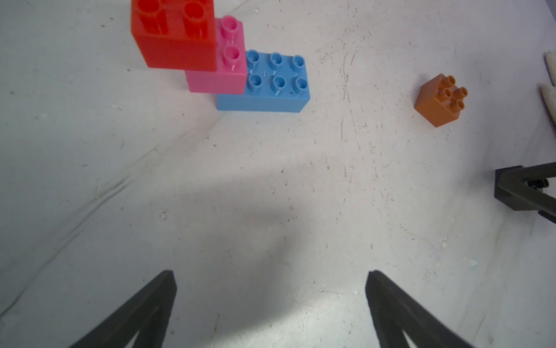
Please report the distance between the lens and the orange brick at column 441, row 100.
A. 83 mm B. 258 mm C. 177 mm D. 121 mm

C

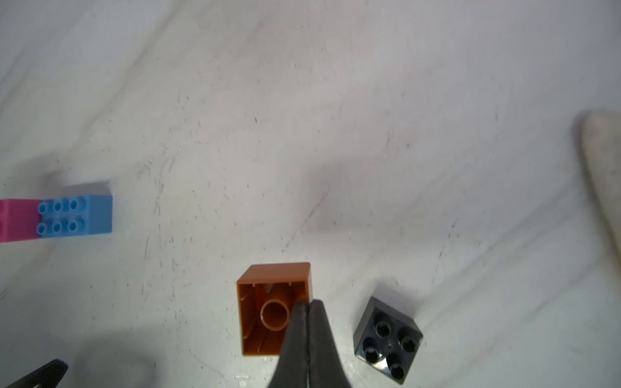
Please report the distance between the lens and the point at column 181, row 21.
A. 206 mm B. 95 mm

A

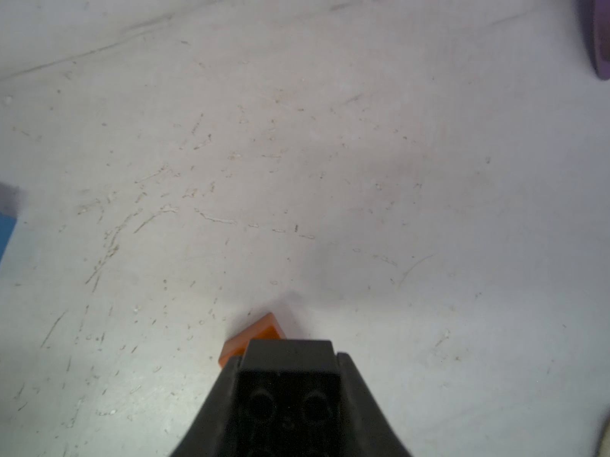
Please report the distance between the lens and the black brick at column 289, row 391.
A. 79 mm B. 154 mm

A

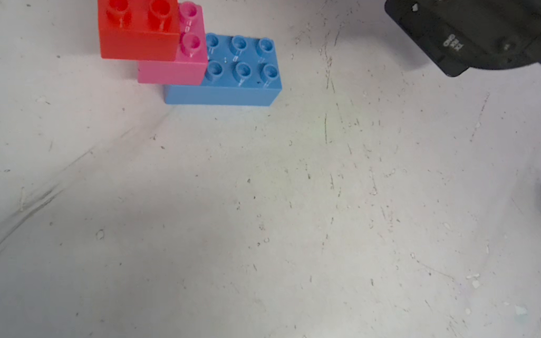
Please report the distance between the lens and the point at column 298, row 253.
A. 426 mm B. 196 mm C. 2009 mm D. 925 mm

B

